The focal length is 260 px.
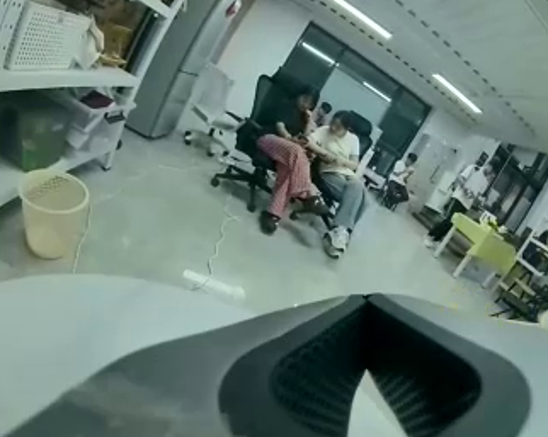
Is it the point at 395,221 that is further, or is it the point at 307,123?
the point at 395,221

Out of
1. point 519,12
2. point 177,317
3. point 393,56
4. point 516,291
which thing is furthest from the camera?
point 393,56

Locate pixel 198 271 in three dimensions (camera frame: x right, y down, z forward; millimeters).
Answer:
(-359, 250, 1277)

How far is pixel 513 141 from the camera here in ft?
9.526

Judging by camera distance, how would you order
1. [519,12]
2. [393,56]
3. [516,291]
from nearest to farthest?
[519,12] < [516,291] < [393,56]

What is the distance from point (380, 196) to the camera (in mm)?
4474

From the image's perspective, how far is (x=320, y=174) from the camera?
2148 mm

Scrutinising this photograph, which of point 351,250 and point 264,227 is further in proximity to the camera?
point 351,250

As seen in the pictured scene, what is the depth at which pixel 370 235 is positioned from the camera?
2768mm

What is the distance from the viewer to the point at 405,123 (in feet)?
11.993

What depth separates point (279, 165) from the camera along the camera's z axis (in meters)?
1.876

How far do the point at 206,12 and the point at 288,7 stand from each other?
2915 mm

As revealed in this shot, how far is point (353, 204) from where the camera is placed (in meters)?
1.856

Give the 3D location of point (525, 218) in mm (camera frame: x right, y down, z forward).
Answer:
(4297, 227, 3174)

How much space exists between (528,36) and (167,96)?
3487 millimetres

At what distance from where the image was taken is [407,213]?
438.2cm

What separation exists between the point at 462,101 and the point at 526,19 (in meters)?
2.097

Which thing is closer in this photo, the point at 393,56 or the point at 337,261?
the point at 337,261

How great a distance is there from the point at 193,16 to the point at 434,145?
150.64 inches

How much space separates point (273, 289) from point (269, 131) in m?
1.200

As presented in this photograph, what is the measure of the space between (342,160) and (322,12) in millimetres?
3324

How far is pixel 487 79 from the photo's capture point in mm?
2514

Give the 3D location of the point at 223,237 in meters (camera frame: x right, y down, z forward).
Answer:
(-0.296, 0.112, 1.596)
